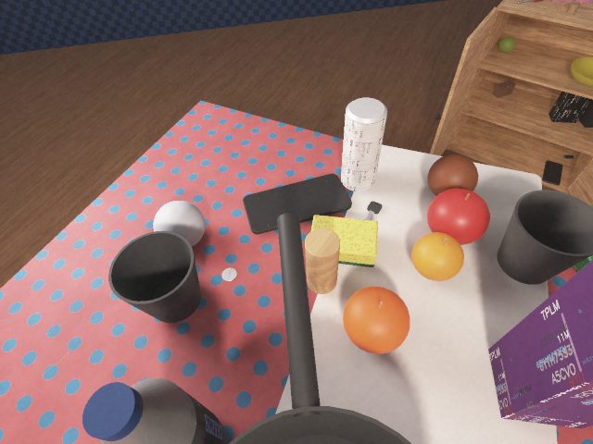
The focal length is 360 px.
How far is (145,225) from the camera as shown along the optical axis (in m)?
0.531

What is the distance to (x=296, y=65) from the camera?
2.447 metres

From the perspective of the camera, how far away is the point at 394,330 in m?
0.359

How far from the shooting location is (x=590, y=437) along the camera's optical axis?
0.346 metres

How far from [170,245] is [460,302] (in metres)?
0.355

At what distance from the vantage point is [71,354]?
0.419 m

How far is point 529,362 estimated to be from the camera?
1.035 ft

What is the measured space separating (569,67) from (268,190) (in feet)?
5.220

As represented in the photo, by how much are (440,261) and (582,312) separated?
6.52 inches

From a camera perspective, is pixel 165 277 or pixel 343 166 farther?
pixel 343 166

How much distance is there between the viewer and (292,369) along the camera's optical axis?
285 mm

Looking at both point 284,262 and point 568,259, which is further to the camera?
point 568,259

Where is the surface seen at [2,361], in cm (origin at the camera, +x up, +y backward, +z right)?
(-16.2, -41.8, -34.3)

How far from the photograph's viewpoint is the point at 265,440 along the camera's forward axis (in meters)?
0.307

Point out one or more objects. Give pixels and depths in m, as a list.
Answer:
- bottle (149, 415): 0.230 m
- cup (157, 276): 0.455 m
- phone (297, 201): 0.534 m
- cylinder (321, 260): 0.385 m

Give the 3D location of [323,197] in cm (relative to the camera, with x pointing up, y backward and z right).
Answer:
(3.7, -53.6, 4.1)

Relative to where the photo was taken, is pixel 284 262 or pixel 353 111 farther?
pixel 353 111

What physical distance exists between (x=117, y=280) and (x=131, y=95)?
7.515 feet
